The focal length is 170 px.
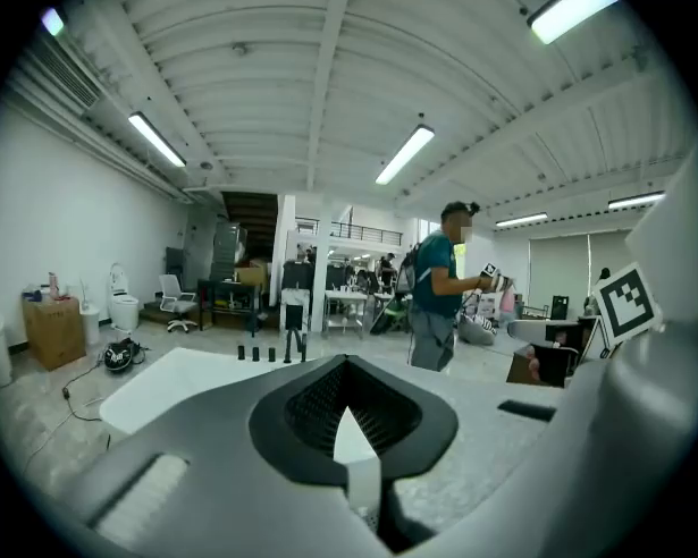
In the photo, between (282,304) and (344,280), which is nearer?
(282,304)

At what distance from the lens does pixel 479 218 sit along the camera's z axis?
3.40m

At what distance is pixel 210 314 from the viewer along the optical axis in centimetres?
279.9

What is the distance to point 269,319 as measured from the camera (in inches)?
121.22

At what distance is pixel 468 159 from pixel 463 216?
146.8cm

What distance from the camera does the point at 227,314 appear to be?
2861 mm

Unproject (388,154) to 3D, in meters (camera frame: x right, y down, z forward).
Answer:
(0.574, -1.790, 2.100)

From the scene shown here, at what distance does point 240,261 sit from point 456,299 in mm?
3549

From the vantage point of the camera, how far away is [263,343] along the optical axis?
2.45 m

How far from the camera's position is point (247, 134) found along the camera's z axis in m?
1.67

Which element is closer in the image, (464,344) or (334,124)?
(334,124)

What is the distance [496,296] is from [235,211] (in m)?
7.83

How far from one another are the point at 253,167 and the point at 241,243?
1597 mm

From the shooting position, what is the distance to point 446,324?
3.408ft

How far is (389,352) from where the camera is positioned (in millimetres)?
2652

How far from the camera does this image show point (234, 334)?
256.7 cm

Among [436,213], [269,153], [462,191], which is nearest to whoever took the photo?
[269,153]

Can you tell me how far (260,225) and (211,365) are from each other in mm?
4002

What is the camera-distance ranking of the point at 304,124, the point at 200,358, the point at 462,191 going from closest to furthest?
the point at 200,358 → the point at 304,124 → the point at 462,191

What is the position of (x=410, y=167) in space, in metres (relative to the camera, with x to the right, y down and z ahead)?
(0.971, -1.767, 2.325)

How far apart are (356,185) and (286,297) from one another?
2.52 m

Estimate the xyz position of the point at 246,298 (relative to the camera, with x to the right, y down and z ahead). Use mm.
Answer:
(-2075, 412, 3175)

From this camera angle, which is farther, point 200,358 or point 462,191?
point 462,191
